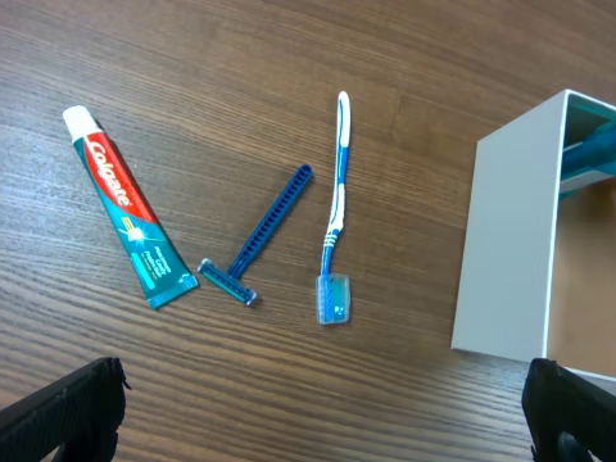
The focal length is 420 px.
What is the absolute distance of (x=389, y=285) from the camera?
1.082 ft

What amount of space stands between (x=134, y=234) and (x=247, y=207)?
0.080 m

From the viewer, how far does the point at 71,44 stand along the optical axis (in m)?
0.310

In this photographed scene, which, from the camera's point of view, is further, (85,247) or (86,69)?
(86,69)

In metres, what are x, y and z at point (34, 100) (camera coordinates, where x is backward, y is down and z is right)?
(-0.298, -0.091, -0.191)

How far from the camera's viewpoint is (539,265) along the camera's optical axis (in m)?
0.256

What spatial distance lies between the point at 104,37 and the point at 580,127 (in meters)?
0.364

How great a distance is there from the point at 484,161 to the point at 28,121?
0.349 metres

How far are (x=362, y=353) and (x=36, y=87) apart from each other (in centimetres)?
30.3

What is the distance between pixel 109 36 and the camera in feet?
1.038

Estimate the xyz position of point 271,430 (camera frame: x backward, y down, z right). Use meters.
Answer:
(-0.293, 0.141, -0.026)

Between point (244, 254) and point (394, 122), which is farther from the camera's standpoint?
point (394, 122)

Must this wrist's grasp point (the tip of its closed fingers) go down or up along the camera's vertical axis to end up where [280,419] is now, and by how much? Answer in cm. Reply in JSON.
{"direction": "down", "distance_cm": 10.0}

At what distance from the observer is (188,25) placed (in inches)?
13.05

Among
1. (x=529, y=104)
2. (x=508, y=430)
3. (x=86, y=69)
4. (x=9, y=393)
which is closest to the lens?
(x=9, y=393)

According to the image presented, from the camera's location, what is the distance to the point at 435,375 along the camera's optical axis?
325mm

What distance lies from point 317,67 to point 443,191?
0.150 meters

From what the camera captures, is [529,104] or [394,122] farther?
[529,104]

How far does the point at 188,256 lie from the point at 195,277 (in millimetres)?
17

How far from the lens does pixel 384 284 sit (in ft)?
1.079

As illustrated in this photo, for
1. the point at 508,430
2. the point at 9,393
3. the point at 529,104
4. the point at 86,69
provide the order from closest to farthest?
the point at 9,393 < the point at 86,69 < the point at 508,430 < the point at 529,104

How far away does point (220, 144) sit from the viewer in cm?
32.0

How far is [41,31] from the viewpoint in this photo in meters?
0.307

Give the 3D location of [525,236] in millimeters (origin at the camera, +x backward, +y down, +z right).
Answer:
(-275, 4, 148)

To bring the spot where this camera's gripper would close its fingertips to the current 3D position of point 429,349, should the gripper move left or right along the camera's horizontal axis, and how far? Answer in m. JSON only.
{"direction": "right", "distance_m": 0.094}

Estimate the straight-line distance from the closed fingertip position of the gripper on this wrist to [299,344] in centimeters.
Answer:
21.8

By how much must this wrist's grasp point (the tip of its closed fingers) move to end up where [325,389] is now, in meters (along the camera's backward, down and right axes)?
(-0.211, 0.083, 0.010)
